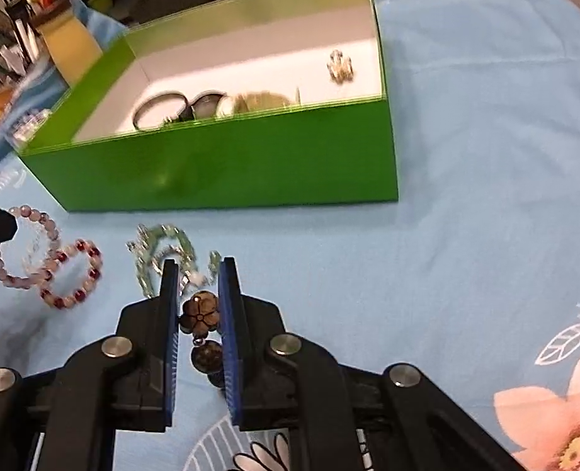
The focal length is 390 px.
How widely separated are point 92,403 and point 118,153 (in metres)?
0.20

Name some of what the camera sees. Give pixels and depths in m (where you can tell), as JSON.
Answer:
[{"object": "pink-purple bead bracelet", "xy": [22, 251]}, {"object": "green box", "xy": [239, 166], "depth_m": 0.220}, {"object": "brown bead bracelet", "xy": [201, 327]}]

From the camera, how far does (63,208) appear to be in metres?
0.31

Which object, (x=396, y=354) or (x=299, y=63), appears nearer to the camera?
(x=396, y=354)

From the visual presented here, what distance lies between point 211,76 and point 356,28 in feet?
0.52

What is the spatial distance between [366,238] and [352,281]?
27mm

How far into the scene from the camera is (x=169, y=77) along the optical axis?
0.40 metres

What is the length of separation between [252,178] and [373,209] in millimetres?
74

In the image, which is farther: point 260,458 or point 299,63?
point 299,63

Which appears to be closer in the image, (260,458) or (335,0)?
(260,458)

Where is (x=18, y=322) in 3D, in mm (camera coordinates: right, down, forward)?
(-198, 75, 236)

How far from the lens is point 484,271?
7.26 inches

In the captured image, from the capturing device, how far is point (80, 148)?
8.92 inches

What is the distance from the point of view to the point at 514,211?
19.7 cm

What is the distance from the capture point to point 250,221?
0.25m

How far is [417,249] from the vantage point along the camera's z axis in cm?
20.4

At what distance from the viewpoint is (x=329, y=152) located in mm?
201

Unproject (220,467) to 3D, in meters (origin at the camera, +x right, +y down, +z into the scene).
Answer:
(-0.025, 0.109, 0.156)
